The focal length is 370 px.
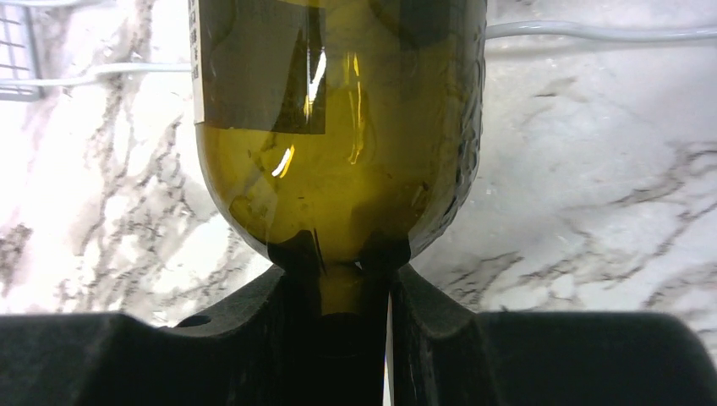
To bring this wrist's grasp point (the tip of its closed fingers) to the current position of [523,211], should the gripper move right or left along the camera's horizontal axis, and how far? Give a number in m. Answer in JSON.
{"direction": "right", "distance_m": 0.072}

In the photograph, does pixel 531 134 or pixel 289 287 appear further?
pixel 531 134

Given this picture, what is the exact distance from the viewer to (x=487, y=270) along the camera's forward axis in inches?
6.21

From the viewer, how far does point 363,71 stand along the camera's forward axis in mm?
70

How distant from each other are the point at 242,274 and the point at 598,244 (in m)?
0.17

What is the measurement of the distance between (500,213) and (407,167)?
0.291 feet

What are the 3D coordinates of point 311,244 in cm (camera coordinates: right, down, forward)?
(-1.1, 0.9, 8.5)

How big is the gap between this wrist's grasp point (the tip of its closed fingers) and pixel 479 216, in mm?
58

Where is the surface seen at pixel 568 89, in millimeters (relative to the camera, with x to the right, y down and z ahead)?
(78, -44, 137)

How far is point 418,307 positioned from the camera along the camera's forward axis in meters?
0.08

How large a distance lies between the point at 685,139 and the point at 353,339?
0.13 metres

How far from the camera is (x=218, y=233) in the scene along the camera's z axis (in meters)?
0.20

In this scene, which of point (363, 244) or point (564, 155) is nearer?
point (363, 244)

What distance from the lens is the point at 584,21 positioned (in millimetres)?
131

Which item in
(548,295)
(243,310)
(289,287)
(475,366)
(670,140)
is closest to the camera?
(475,366)

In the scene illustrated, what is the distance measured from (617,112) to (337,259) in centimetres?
11.9

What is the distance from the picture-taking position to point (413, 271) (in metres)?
0.11

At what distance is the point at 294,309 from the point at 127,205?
167 millimetres

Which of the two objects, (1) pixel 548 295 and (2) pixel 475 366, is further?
(1) pixel 548 295

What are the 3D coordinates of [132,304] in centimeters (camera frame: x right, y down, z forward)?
(-14.5, 6.3, 23.1)

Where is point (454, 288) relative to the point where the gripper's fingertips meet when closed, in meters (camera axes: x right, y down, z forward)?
(0.047, 0.018, 0.015)

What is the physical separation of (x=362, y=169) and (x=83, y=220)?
237 millimetres

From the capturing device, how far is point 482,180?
0.15 meters

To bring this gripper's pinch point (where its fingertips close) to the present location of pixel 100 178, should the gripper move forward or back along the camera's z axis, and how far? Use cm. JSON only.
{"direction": "forward", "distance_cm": 7.1}

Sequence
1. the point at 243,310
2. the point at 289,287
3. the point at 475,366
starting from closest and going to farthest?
the point at 475,366
the point at 243,310
the point at 289,287

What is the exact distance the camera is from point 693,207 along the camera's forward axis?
5.15 inches

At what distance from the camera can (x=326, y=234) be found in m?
0.08
